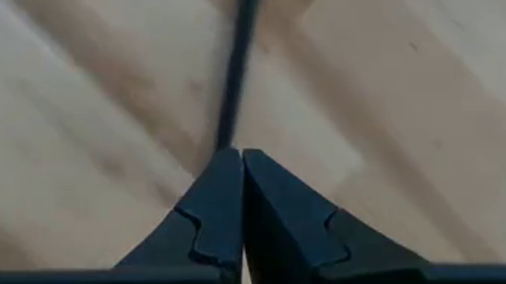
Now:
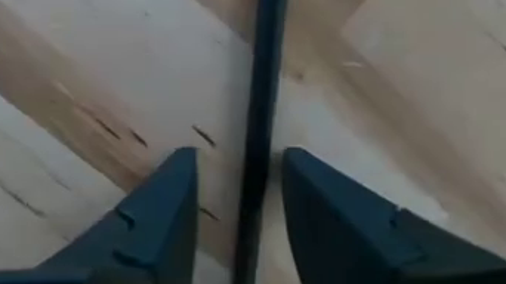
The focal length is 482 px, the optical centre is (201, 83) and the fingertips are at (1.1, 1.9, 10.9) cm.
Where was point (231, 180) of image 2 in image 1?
[211, 115]
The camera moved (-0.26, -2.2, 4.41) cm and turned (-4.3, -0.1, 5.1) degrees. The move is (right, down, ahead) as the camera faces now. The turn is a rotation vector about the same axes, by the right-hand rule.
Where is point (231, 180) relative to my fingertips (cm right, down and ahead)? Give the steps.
In image 1: (211, 115)
Lens distortion: small
Without the rotation = (211, 115) rotated by (4.3, 0.1, -5.1) degrees = (213, 78)
Parallax in y = 78 - 180 = -102 px
Pixels from centre = 78 - 83 = -5 px
Depth = (focal length × move down - pixels from centre × move ahead) / parallax = (482 × (-2.2) - (-5) × 4.41) / (-102) = (-1060.4 - (-22.05)) / (-102) = -1038.35 / (-102) = 10.2 cm
Right of the camera = (x - centre x) × depth / focal length = (231 - 201) × 10.2 / 482 = 0.6 cm
Down from the camera = (y - centre y) × depth / focal length = (180 - 83) × 10.2 / 482 = 2.1 cm
Offset = (right, down, depth) - fingertips = (0.6, 2.1, 10.2) - (1.1, 1.9, 10.9) = (-0.5, 0.2, -0.7) cm
Would closing now pinch that exact spot? yes
